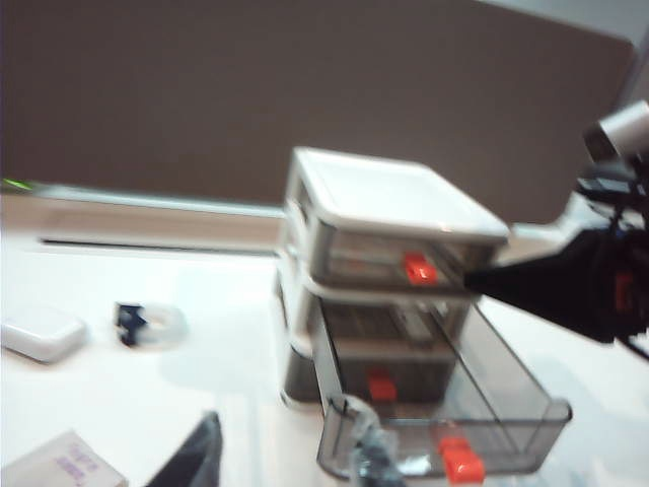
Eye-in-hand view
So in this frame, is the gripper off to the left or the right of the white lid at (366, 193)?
left
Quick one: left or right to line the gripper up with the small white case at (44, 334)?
left
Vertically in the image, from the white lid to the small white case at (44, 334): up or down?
down
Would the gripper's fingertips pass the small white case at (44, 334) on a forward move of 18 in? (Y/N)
Y
